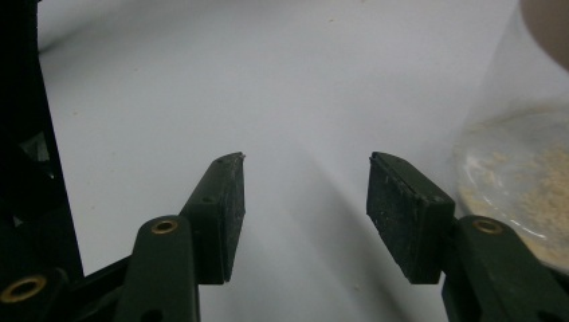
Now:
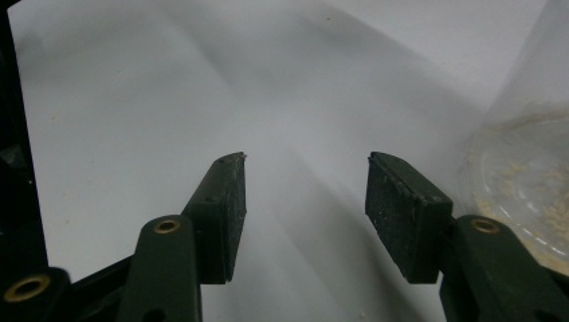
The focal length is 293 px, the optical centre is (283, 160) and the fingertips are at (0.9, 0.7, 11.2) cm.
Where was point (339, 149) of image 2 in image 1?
[338, 145]
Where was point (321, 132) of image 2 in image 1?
[321, 129]
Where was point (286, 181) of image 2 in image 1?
[288, 176]
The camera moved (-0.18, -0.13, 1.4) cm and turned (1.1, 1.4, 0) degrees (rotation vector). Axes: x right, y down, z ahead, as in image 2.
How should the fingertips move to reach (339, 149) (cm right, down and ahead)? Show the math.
Same point in image 1: (338, 145)
Lens distortion: small
With the camera's turn undone = (338, 145) rotated by (-1.1, -1.4, 0) degrees = (331, 151)
Disparity in x = 331 - 339 = -8 px, too small to triangulate
Estimated depth ≈ 14.0 cm
Right of the camera = (x - centre x) × depth / focal length = (339 - 283) × 14.0 / 293 = 2.7 cm
Down from the camera = (y - centre y) × depth / focal length = (149 - 160) × 14.0 / 293 = -0.5 cm
Offset = (right, down, depth) - fingertips = (2.7, -0.5, 14.0) - (0.9, 0.7, 11.2) = (1.8, -1.2, 2.8) cm
Between the fingers? no
